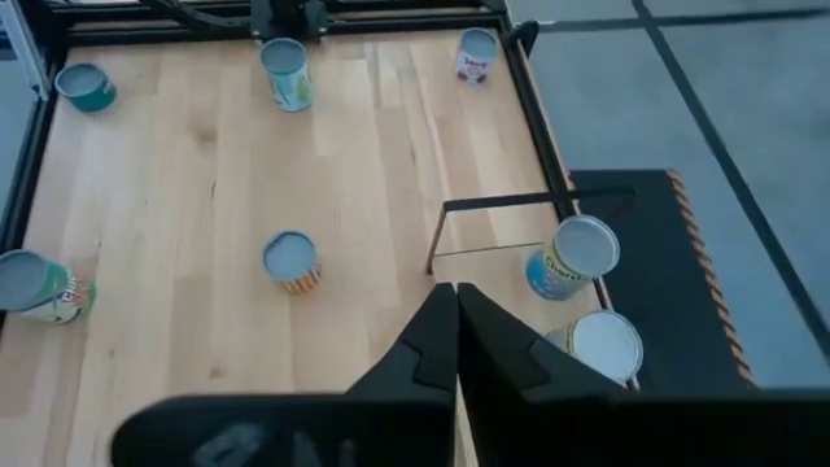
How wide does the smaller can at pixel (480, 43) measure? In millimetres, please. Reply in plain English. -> Around 58 millimeters across.
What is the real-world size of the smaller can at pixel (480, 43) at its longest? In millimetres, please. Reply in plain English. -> It's about 83 millimeters long.
